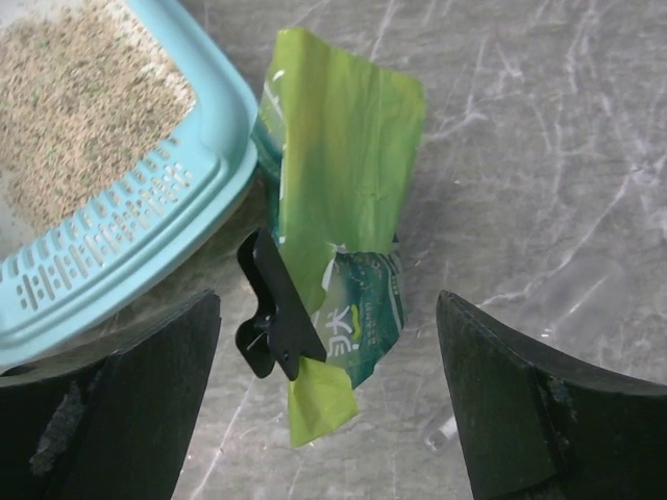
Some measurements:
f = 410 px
- the litter box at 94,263 depth estimate (centimeters): 30.9
- fingertips to the translucent scoop at 577,306 (centimeters): 33.6
- fingertip-to-litter box lateral offset (centimeters; use signs: + is left): 18.3
